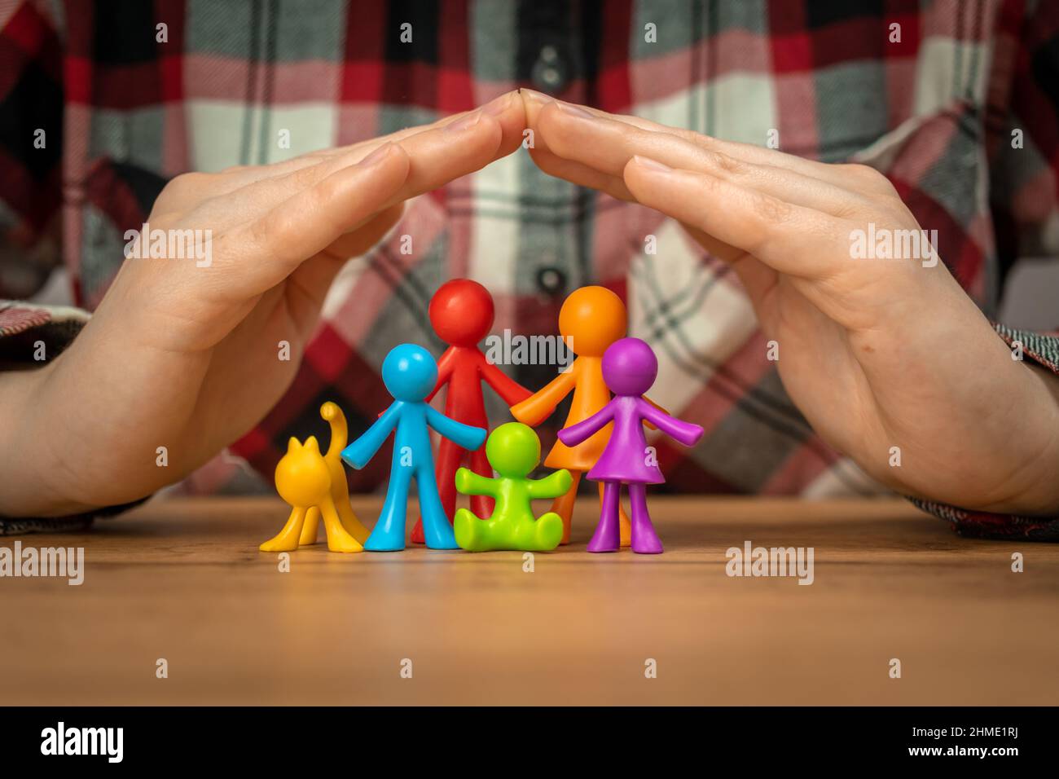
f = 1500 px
<question>Would the purple toy figure at (629,444) go between two walls 7.6 centimetres apart? Write 1 for yes and 0 for no.</question>
<answer>1</answer>
<question>Looking at the picture, what's the actual width of the green baby figurine at (511,496) (centimetres)?</question>
<answer>The span of the green baby figurine at (511,496) from edge to edge is 3 centimetres.</answer>
<question>What's the biggest dimension of the blue toy figure at (410,450) (centimetres)?</question>
<answer>The real-world length of the blue toy figure at (410,450) comes to approximately 5 centimetres.</answer>
<question>The blue toy figure at (410,450) is how far from the camera (centimetres)?</question>
<answer>The blue toy figure at (410,450) appears at a camera distance of 36 centimetres.</answer>
<question>Quick check: width of the blue toy figure at (410,450) (centimetres)?</question>
<answer>In reality, the blue toy figure at (410,450) is 3 centimetres wide.</answer>
